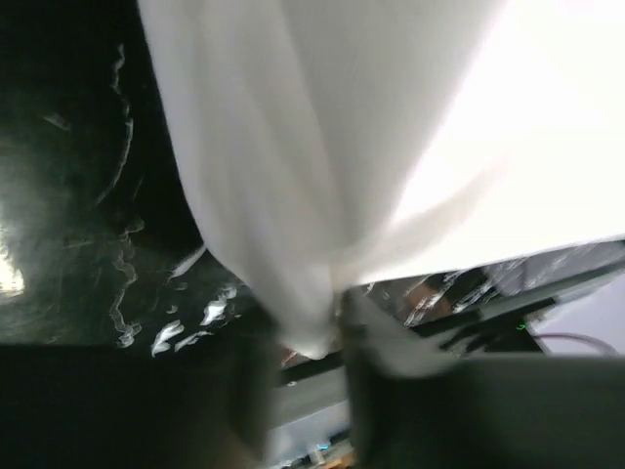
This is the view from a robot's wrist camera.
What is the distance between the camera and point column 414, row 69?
3.6 inches
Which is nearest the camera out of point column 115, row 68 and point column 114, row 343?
point column 115, row 68
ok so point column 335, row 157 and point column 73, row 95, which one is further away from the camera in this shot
point column 335, row 157
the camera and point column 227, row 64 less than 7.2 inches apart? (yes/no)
yes
